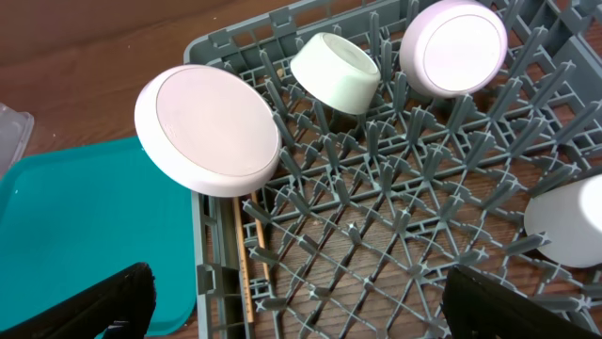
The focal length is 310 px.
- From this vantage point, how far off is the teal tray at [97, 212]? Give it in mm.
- 500 mm
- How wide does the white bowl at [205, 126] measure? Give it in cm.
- 17.4 cm
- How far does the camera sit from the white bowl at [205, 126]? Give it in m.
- 0.351 m
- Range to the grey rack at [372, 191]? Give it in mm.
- 391 mm
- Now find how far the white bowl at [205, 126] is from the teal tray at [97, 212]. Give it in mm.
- 295 mm
